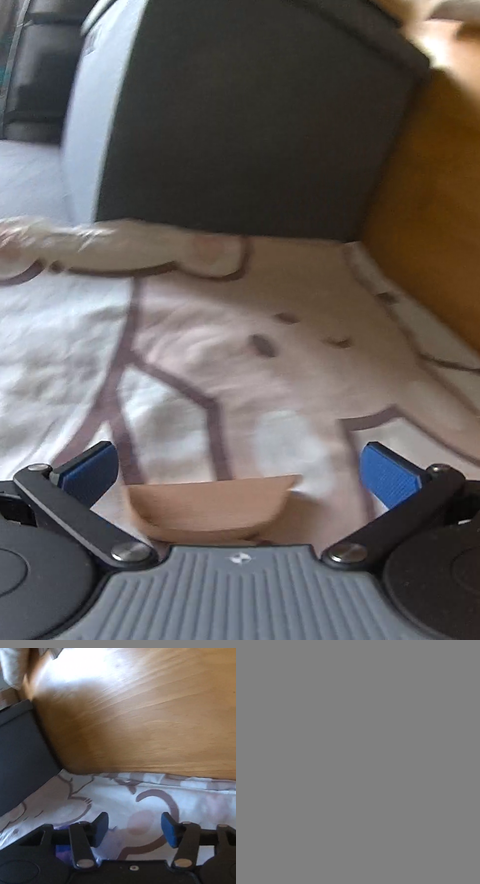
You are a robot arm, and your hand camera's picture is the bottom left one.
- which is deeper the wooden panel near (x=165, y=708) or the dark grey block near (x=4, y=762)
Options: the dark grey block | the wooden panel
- the dark grey block
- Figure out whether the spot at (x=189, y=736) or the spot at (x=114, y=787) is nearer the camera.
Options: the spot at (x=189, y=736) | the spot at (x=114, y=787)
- the spot at (x=189, y=736)
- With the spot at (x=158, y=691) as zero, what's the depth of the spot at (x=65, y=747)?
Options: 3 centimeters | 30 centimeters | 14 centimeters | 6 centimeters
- 30 centimeters
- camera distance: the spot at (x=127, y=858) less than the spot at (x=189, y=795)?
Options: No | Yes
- Yes
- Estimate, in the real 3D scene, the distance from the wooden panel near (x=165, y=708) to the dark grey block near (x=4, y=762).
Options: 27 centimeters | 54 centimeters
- 54 centimeters
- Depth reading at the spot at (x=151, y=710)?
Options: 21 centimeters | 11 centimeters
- 21 centimeters
